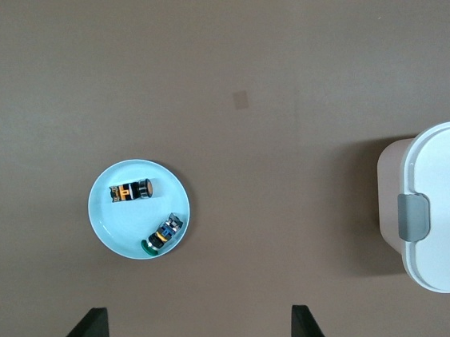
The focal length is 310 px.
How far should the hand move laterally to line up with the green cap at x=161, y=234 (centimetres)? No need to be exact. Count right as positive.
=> -10
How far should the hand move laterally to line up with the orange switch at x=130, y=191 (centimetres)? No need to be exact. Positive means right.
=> -15
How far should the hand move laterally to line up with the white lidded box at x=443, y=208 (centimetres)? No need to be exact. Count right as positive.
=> 30
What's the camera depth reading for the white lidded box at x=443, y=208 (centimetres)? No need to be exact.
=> 40
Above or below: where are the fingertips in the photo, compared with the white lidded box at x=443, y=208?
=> Below
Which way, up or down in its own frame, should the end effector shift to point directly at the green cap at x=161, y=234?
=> down
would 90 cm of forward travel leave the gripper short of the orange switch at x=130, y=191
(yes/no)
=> No
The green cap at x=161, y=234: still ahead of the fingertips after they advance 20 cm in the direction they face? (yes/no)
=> Yes
